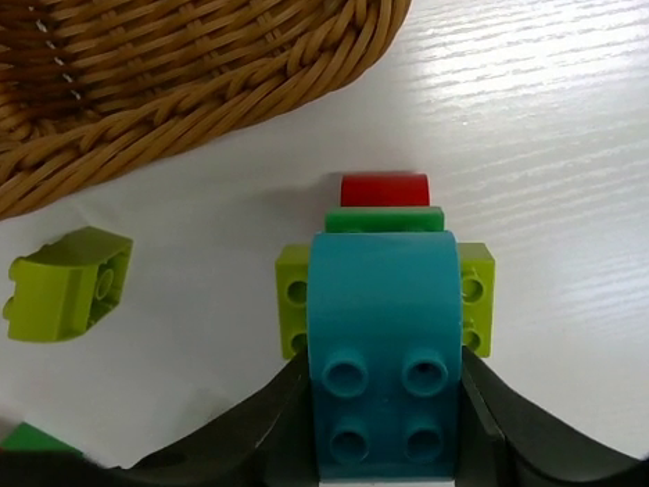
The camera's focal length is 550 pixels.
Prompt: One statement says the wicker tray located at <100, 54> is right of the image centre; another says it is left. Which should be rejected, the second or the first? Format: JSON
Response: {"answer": "the first"}

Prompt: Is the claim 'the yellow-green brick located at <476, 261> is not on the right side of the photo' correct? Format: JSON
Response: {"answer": "no"}

